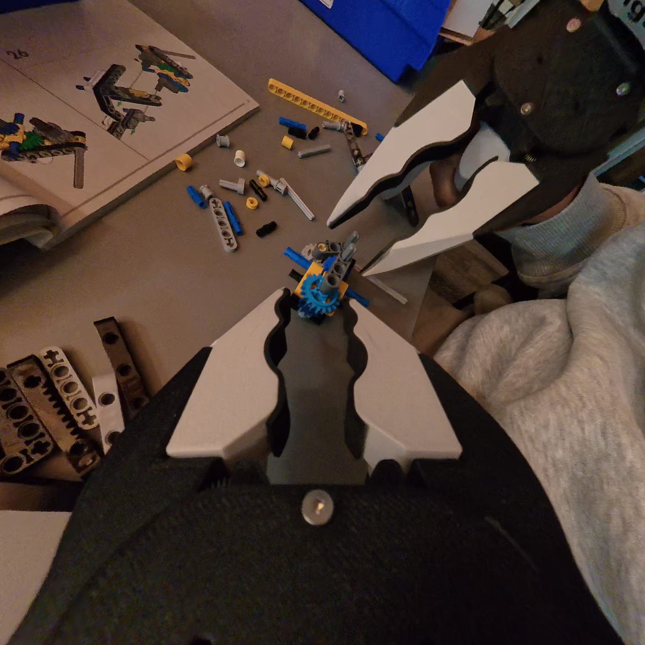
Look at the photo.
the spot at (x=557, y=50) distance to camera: 13.5 cm
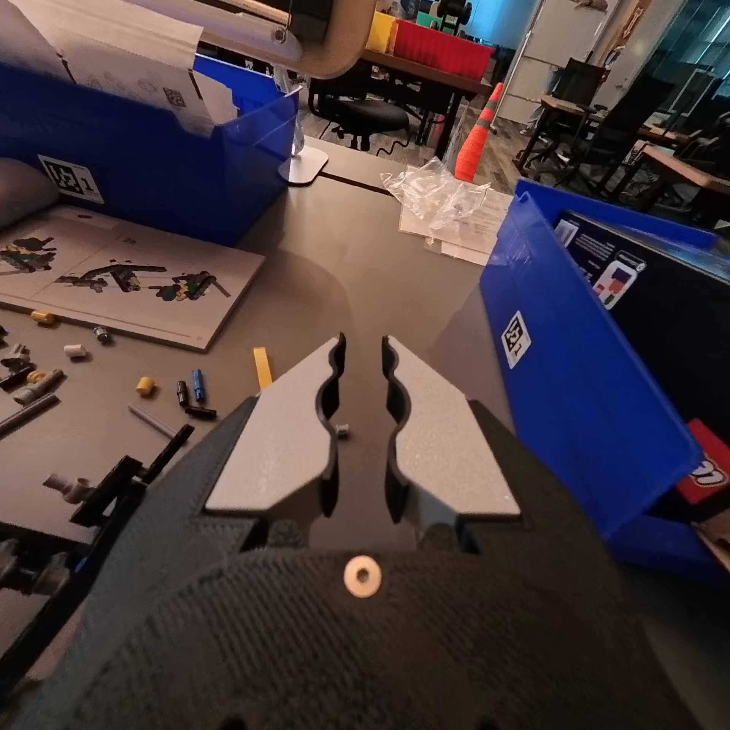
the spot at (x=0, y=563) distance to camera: 9.7 cm
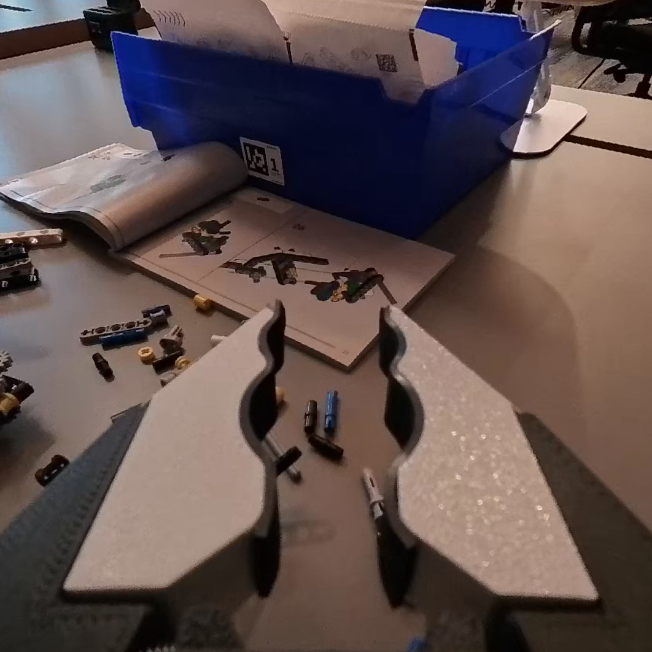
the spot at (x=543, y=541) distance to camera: 6.7 cm
